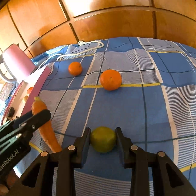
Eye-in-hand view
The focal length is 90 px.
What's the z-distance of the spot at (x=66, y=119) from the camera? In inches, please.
6 inches
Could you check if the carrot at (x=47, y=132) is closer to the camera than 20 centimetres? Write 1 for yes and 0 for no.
1
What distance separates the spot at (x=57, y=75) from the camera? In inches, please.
11 inches
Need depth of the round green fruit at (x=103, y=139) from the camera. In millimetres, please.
94 millimetres
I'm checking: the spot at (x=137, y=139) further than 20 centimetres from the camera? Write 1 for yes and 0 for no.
0
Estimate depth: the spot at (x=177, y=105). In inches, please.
4 inches
